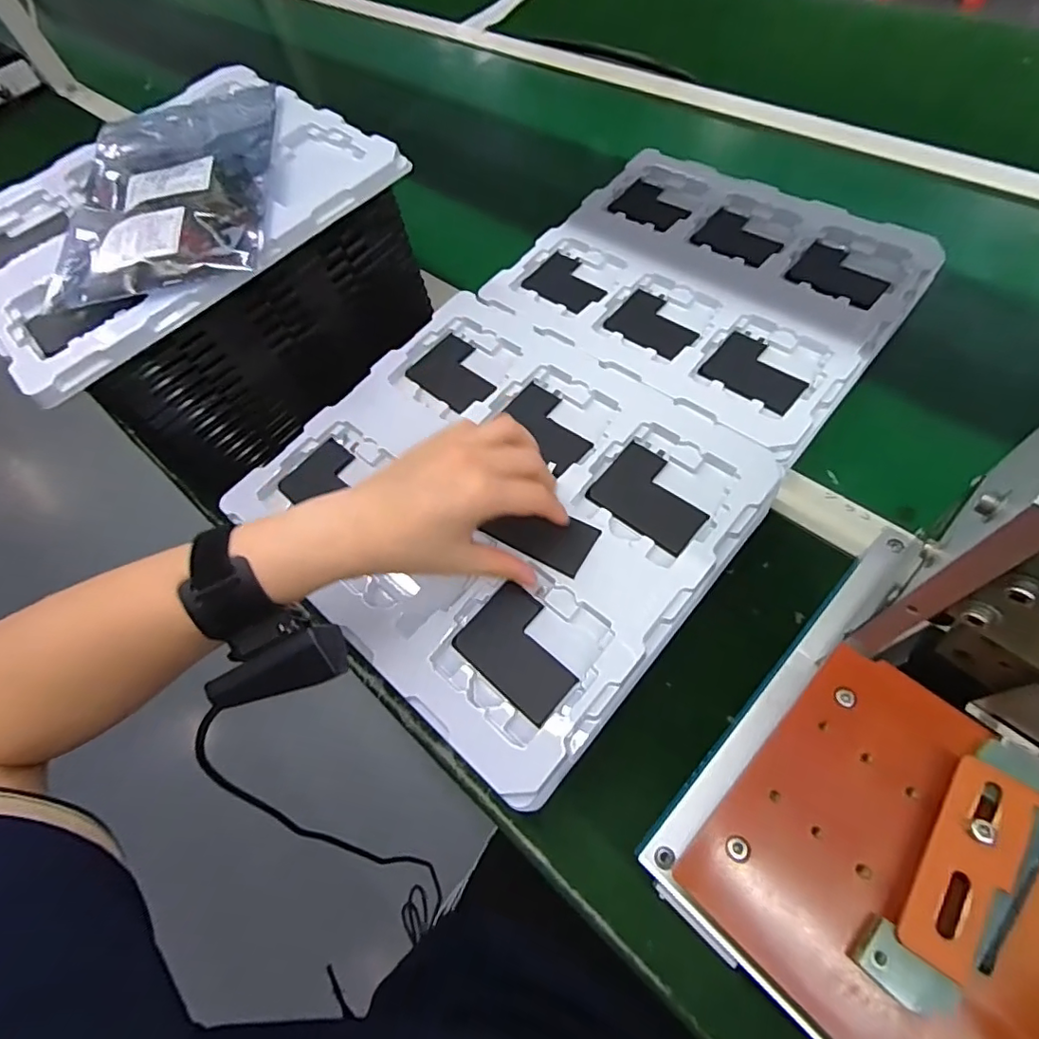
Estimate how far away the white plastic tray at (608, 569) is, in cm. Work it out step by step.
Edge pixels: (375, 365), (660, 650)
Actual size ~ 29.0 cm
Size in the image = sqrt((660 - 375)**2 + (650 - 365)**2) = 403 px
Focal length ~ 550 px
Depth = focal length * actual size / size in the image = 550 * 29.0 / 403 = 39.6 cm
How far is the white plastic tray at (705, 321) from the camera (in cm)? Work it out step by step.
Edge pixels: (478, 295), (944, 257)
Actual size ~ 43.1 cm
Size in the image = sqrt((944 - 478)**2 + (295 - 257)**2) = 468 px
Depth = focal length * actual size / size in the image = 550 * 43.1 / 468 = 50.7 cm
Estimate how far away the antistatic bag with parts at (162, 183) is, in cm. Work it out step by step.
Edge pixels: (69, 220), (265, 220)
Actual size ~ 16.1 cm
Size in the image = 265 - 69 = 196 px
Depth = focal length * actual size / size in the image = 550 * 16.1 / 196 = 45.2 cm
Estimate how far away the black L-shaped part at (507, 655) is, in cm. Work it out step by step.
Edge pixels: (479, 610), (567, 694)
Actual size ~ 7.7 cm
Size in the image = sqrt((567 - 479)**2 + (694 - 610)**2) = 122 px
Depth = focal length * actual size / size in the image = 550 * 7.7 / 122 = 34.7 cm
